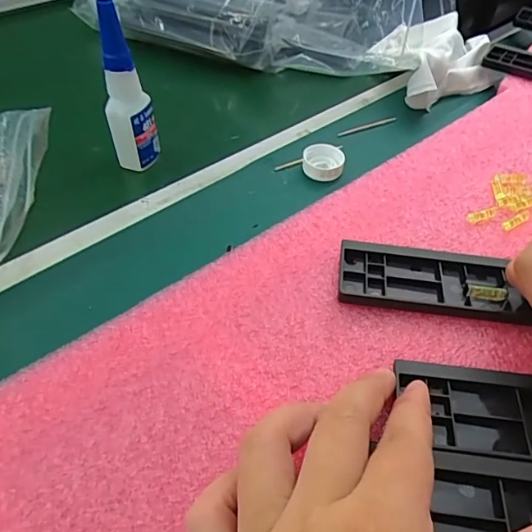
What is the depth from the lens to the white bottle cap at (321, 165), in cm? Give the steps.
Edge pixels: (301, 162), (345, 162)
Actual size parallel to the image plane: about 3.2 cm
Size in the image = 345 - 301 = 44 px
Focal length: about 470 px
Depth = focal length * actual size / size in the image = 470 * 3.2 / 44 = 34.2 cm
